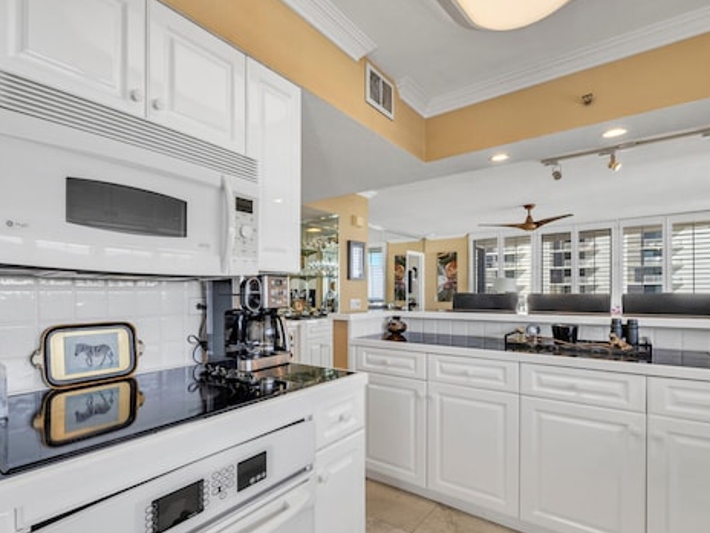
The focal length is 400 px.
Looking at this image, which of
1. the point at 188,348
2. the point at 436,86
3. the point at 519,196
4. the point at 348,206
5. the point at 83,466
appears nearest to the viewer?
the point at 83,466

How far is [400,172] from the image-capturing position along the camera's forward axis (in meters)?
3.10

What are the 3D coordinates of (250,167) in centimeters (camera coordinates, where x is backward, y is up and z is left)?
(-145, 36, 40)

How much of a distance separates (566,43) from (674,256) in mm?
6834

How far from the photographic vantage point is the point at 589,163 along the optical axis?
172 inches

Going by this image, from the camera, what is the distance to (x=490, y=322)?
9.33ft

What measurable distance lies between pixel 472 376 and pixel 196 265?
168cm

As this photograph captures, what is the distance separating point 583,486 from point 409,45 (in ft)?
7.71

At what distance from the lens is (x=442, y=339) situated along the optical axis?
269cm

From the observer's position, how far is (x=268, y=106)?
1.59m

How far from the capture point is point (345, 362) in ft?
14.0

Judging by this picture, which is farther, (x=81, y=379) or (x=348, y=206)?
(x=348, y=206)

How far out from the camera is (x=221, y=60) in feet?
4.55

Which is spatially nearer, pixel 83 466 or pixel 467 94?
pixel 83 466

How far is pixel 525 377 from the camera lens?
2152 mm

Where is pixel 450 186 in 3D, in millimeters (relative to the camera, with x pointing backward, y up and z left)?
(-5057, 949, -1102)

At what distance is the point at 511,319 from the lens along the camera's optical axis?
2732 mm

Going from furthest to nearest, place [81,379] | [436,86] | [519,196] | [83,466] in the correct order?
1. [519,196]
2. [436,86]
3. [81,379]
4. [83,466]

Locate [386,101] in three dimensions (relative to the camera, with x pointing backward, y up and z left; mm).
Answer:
(-2382, 935, -155)

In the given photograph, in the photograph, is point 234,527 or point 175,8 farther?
point 175,8

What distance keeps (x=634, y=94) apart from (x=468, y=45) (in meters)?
0.86

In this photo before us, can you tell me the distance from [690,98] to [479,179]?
8.96 feet

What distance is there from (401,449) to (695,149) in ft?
12.7
